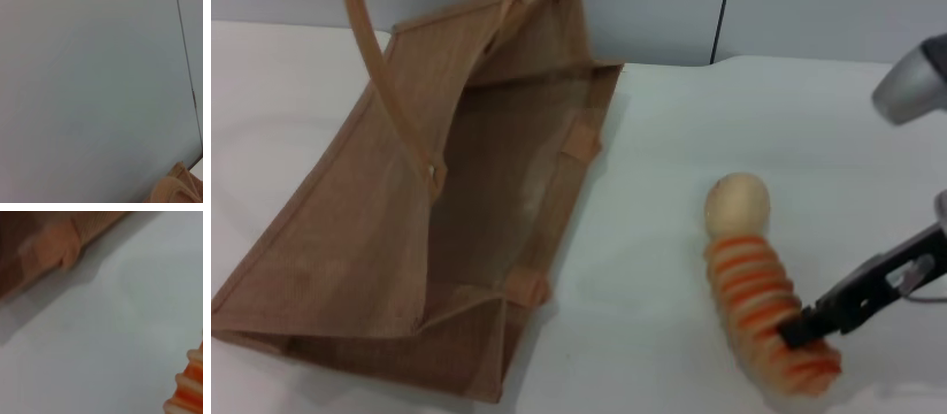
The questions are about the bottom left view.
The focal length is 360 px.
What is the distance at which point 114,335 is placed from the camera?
0.277m

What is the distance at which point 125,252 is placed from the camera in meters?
0.293

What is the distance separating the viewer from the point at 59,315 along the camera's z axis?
0.306 m

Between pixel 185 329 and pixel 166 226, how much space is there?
8.6 cm

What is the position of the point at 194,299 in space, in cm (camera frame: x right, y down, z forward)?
(6.6, -0.9, 25.5)

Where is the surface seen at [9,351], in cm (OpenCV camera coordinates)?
(-7.8, 3.3, 31.8)

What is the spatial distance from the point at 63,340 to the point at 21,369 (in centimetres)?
4.4

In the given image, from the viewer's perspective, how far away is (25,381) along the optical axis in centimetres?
30.1

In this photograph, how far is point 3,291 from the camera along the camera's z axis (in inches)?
11.86

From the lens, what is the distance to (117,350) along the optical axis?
10.69 inches

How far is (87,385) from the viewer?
0.275 meters

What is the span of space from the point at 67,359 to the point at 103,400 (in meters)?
0.045

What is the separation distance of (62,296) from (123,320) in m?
0.063

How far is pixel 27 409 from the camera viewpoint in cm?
29.3

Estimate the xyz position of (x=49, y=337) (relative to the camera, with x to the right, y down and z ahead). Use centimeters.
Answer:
(-4.3, 2.1, 30.4)

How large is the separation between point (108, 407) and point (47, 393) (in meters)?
0.054

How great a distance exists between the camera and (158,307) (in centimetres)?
26.6

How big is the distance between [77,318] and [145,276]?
6.4 centimetres
